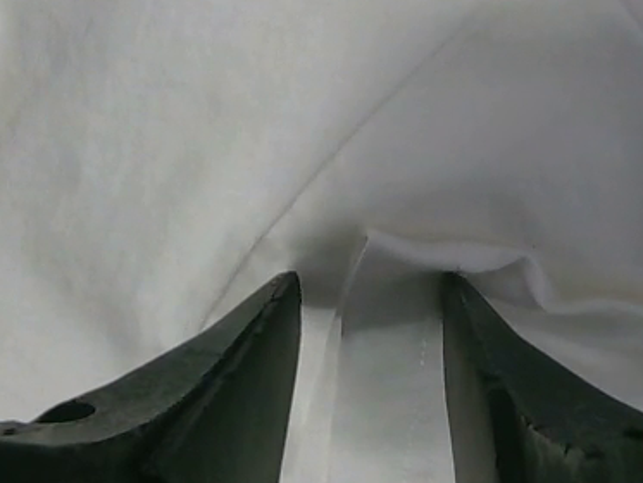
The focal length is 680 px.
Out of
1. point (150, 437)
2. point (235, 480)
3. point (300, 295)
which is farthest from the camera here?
point (300, 295)

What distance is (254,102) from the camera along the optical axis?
0.476ft

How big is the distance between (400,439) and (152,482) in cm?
11.3

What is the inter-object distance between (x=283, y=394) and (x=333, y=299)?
0.031 meters

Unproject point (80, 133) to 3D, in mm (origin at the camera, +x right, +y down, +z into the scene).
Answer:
(-55, -25, 159)

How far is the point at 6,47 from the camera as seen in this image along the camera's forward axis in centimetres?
15.6

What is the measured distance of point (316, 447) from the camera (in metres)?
0.174

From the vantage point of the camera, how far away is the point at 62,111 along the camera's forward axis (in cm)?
15.8

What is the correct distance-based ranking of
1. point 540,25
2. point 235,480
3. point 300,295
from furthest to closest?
1. point 300,295
2. point 540,25
3. point 235,480

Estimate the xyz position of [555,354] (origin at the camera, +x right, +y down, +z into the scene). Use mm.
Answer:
(52, 25, 148)

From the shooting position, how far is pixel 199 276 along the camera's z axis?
16.2 centimetres

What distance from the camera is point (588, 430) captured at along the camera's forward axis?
1.49 inches

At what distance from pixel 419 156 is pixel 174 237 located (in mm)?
62

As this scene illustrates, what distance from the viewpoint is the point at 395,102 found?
135 millimetres

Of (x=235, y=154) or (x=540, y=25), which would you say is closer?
(x=540, y=25)

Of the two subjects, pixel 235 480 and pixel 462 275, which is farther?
pixel 462 275

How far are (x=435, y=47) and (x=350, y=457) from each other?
103 mm

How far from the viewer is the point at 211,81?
5.77 inches

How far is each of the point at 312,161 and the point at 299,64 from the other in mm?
20

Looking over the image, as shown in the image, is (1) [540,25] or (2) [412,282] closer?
(1) [540,25]

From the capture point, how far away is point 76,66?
0.154 meters

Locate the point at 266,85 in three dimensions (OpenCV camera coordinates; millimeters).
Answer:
(-11, -33, 143)

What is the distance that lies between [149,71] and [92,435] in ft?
0.333
